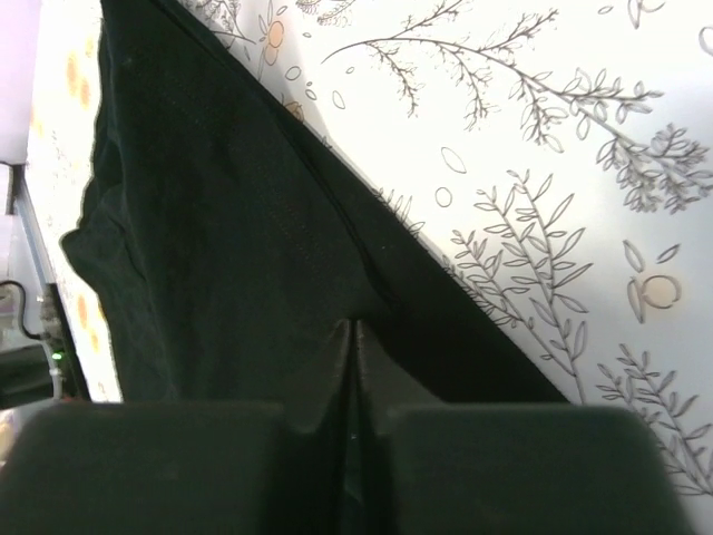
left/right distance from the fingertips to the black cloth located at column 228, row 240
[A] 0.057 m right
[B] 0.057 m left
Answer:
B
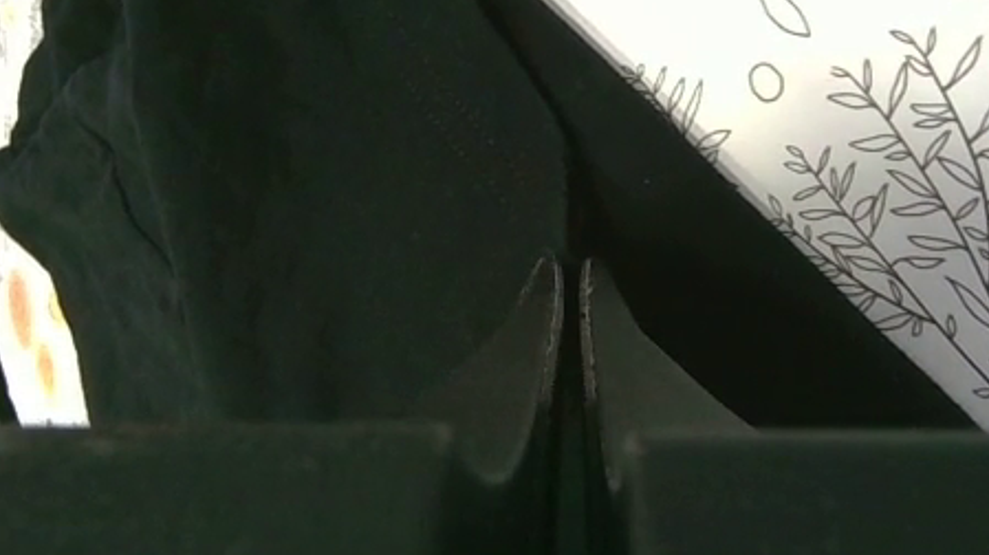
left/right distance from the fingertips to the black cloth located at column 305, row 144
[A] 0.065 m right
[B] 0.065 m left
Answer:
B
